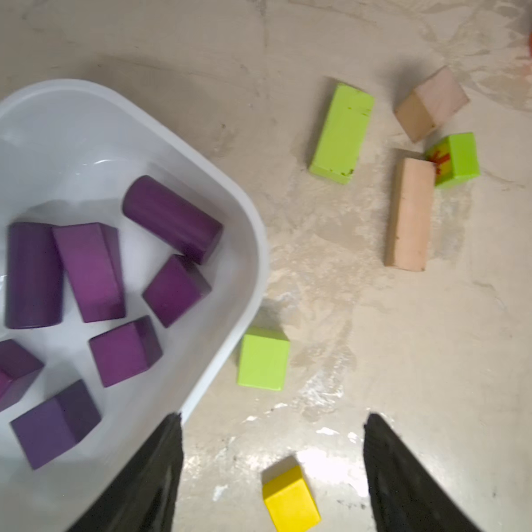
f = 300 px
Query: To center the storage bin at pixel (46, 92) on the gripper's axis, what sideways and vertical motion is required? Roughly is fine.
Result: Left: 11 cm, up: 9 cm.
Query: How far must you still advance to be level with the storage bin? Roughly is fine.
Result: 10 cm.
Query: How far is it, along the gripper's heading, from the fingertips to the green cube? Roughly is fine.
Result: 7 cm.
